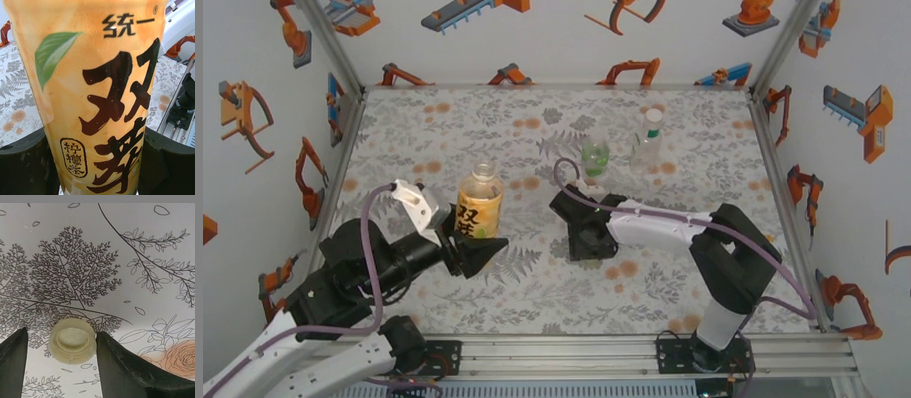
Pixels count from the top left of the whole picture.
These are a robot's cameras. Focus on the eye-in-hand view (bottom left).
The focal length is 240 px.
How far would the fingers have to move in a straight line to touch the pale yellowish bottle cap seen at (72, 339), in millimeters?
8 millimeters
